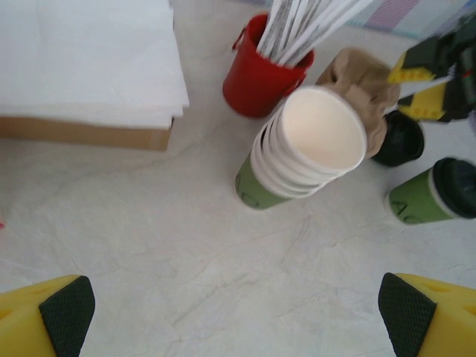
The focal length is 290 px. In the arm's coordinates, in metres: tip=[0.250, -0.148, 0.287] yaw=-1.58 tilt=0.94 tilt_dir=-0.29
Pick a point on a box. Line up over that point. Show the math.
Box: pixel (82, 60)
Going straight down, the gripper lands at: (152, 308)
Error right in the picture ≈ -0.111 m
Error up in the picture ≈ 0.259 m
Picture right, in the arm's axes = (cos(yaw), sin(yaw)) = (cos(-1.58), sin(-1.58)) = (-0.009, -1.000)
Picture up, in the arm's axes = (-sin(yaw), cos(yaw)) = (1.000, -0.009)
Move = error right × picture right + error up × picture up = -0.111 × (-0.009, -1.000) + 0.259 × (1.000, -0.009) = (0.260, 0.109) m
New position = tip + move = (0.250, -0.148) + (0.260, 0.109) = (0.510, -0.039) m
Length of the move = √(0.260² + 0.109²) = 0.282 m
Lined up before moving (within 0.02 m)? 0.282 ≥ 0.02, so no
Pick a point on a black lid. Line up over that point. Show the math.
Black lid: pixel (457, 187)
Going straight down, the gripper lands at: (152, 308)
Error right in the picture ≈ 0.355 m
Error up in the picture ≈ 0.136 m
Picture right, in the arm's axes = (cos(yaw), sin(yaw)) = (cos(-1.58), sin(-1.58)) = (-0.009, -1.000)
Picture up, in the arm's axes = (-sin(yaw), cos(yaw)) = (1.000, -0.009)
Move = error right × picture right + error up × picture up = 0.355 × (-0.009, -1.000) + 0.136 × (1.000, -0.009) = (0.133, -0.356) m
New position = tip + move = (0.250, -0.148) + (0.133, -0.356) = (0.383, -0.504) m
Length of the move = √(0.133² + (-0.356)²) = 0.380 m
Lined up before moving (within 0.02 m)? 0.380 ≥ 0.02, so no
